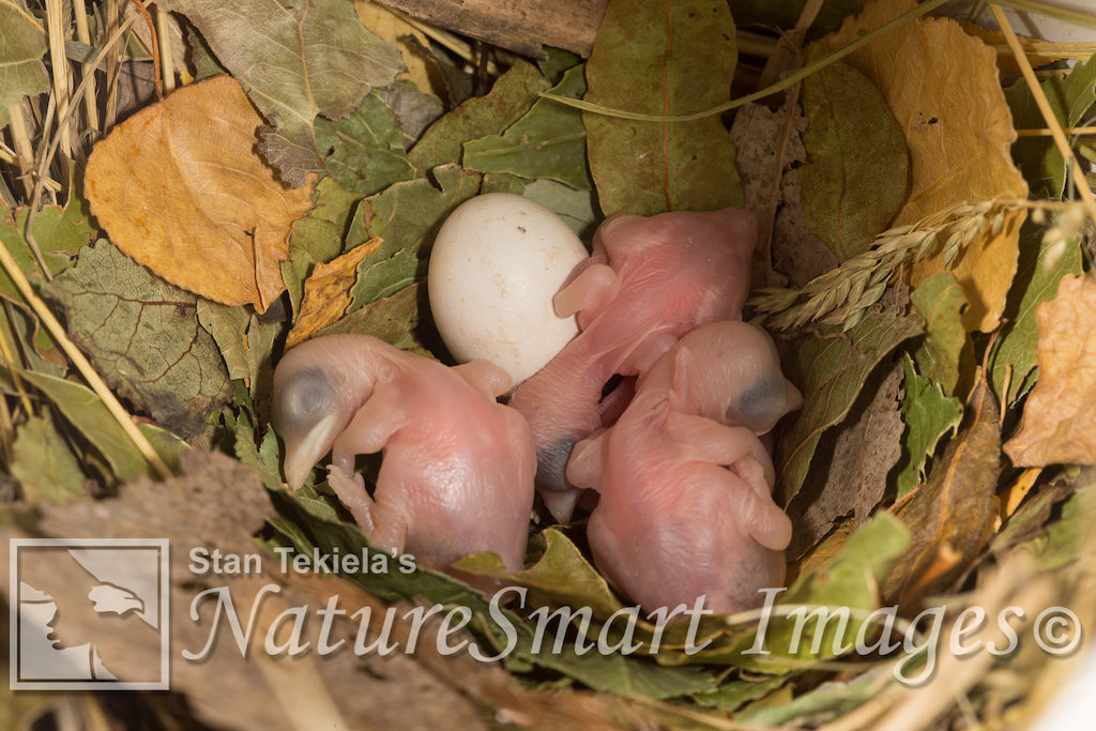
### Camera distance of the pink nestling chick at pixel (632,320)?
~13.7 centimetres

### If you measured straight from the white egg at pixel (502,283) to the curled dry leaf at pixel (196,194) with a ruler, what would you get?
~3.7 centimetres

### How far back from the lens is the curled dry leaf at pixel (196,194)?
~13.1 centimetres

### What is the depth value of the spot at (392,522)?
~12.2 centimetres

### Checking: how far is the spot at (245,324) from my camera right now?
~13.3 centimetres

